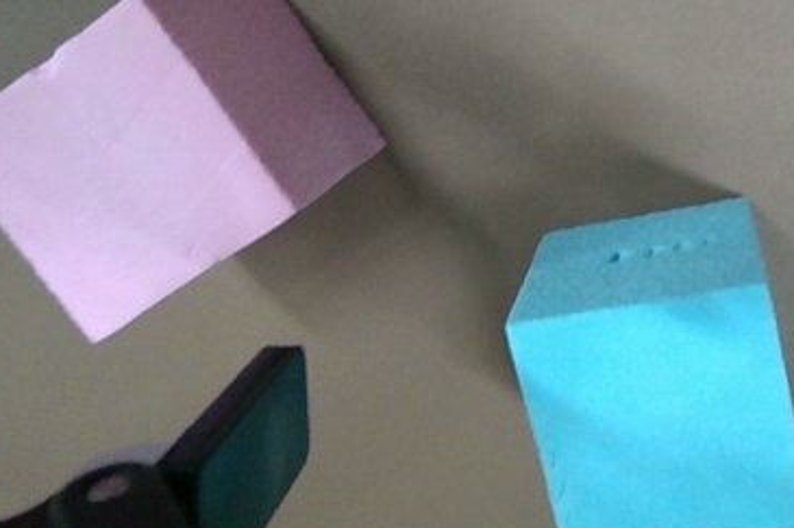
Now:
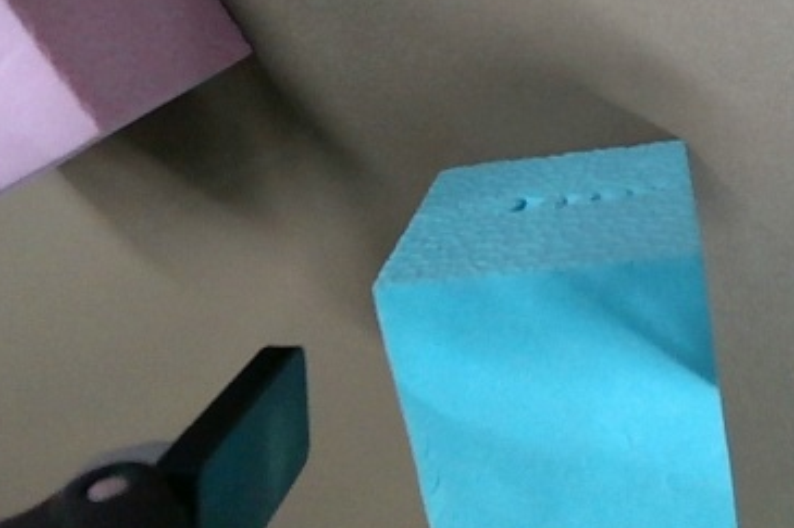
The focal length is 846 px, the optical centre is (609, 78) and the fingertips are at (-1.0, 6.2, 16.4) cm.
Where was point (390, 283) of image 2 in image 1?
[519, 322]
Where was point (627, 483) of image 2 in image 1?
[720, 482]
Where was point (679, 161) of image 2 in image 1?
[744, 214]
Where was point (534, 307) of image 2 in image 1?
[634, 336]
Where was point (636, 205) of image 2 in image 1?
[711, 251]
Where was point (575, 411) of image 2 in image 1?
[671, 423]
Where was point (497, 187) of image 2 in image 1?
[593, 244]
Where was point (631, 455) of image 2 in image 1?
[722, 458]
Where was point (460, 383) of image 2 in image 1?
[577, 403]
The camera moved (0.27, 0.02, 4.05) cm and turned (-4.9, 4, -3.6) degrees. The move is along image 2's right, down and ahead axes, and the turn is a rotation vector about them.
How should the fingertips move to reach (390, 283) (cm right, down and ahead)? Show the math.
Same point in image 1: (519, 322)
Lens distortion: small
Corrected for the turn = (519, 322) rotated by (4.9, -4, 3.6) degrees = (448, 240)
Parallax in x = 448 - 390 = 58 px
Pixels from centre = 448 - 609 = -161 px
Depth = (focal length · move right - pixels from centre · move ahead) / parallax = (846 · 0.27 - (-161) · 4.05) / 58 = (228.42 - (-652.05)) / 58 = 880.47 / 58 = 15.2 cm
Right of the camera = (x - centre x) · depth / focal length = (390 - 609) · 15.2 / 846 = -3.9 cm
Down from the camera = (y - centre y) · depth / focal length = (283 - 78) · 15.2 / 846 = 3.7 cm
Offset = (right, down, depth) - fingertips = (-3.9, 3.7, 15.2) - (-1.0, 6.2, 16.4) = (-2.9, -2.5, -1.2) cm
If I closed now, would that point be between the fingertips? no
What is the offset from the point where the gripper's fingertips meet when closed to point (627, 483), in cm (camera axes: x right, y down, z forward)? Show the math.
Same point in image 1: (720, 482)
Lens distortion: small
Corrected for the turn = (720, 482) rotated by (4.9, -4, 3.6) degrees = (635, 399)
Parallax in y = 399 - 483 = -84 px
Pixels from centre = 399 - 78 = 321 px
Depth = (focal length · move down - pixels from centre · move ahead) / parallax = (846 · 0.02 - 321 · 4.05) / (-84) = (16.92 - 1300.05) / (-84) = -1283.13 / (-84) = 15.3 cm
Right of the camera = (x - centre x) · depth / focal length = (627 - 609) · 15.3 / 846 = 0.3 cm
Down from the camera = (y - centre y) · depth / focal length = (483 - 78) · 15.3 / 846 = 7.3 cm
Offset = (right, down, depth) - fingertips = (0.3, 7.3, 15.3) - (-1.0, 6.2, 16.4) = (1.3, 1.1, -1.1) cm
If I closed now, would that point be between the fingertips? maybe
